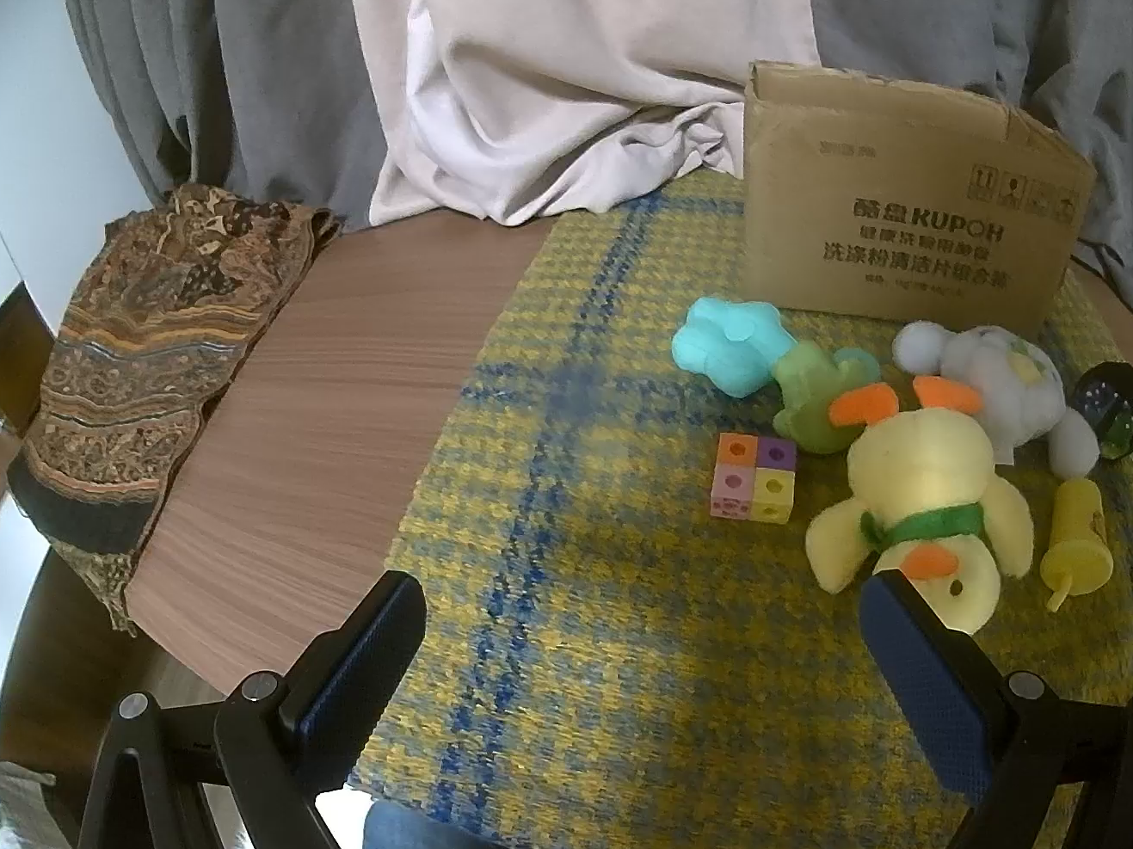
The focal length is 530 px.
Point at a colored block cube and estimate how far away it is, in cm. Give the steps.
Pixel: (774, 486)
Opposite edges: (768, 522), (776, 469)
Apparent size = √((776 − 768)² + (522 − 469)²) = 54 px
True size ≈ 2.6 cm
Depth = focal length × true size / apparent size = 530 × 2.6 / 54 = 25.5 cm
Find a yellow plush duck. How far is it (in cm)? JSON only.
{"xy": [927, 501], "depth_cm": 19.4}
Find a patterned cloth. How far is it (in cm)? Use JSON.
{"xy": [636, 688], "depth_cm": 20.6}
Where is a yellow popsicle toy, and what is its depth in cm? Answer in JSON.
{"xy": [1075, 563], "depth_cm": 18.8}
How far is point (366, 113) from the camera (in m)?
0.54
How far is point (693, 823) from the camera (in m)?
0.16
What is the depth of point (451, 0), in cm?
31.5
